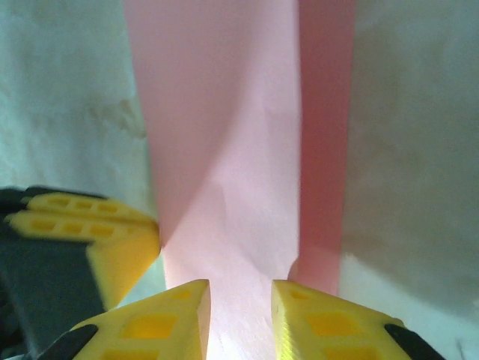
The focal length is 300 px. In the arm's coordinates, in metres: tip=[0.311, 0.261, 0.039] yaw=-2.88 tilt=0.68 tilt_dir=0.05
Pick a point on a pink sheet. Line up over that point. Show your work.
Pink sheet: pixel (217, 63)
Spot straight below the gripper: (286, 255)
Error right in the picture ≈ -0.034 m
Error up in the picture ≈ 0.071 m
Picture right, in the arm's axes = (cos(yaw), sin(yaw)) = (cos(-2.88), sin(-2.88)) = (-0.966, -0.259)
Picture up, in the arm's axes = (-sin(yaw), cos(yaw)) = (0.259, -0.966)
Move = error right × picture right + error up × picture up = -0.034 × (-0.966, -0.259) + 0.071 × (0.259, -0.966) = (0.051, -0.060) m
Goal = tip + move = (0.311, 0.261) + (0.051, -0.060) = (0.362, 0.201) m
Length of the move = √(0.051² + (-0.060)²) = 0.079 m
Lined up to begin with (within 0.02 m)? 0.079 ≥ 0.02, so no
